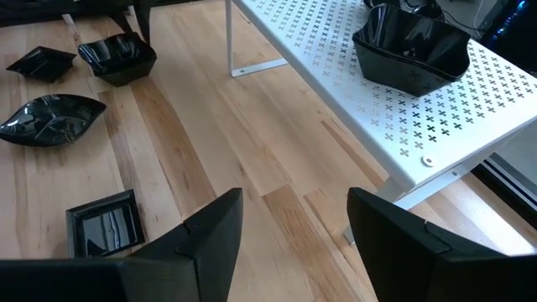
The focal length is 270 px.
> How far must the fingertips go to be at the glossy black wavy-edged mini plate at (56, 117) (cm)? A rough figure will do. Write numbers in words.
Thirty-seven centimetres
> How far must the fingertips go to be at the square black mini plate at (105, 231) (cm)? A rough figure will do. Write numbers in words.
Twenty-four centimetres
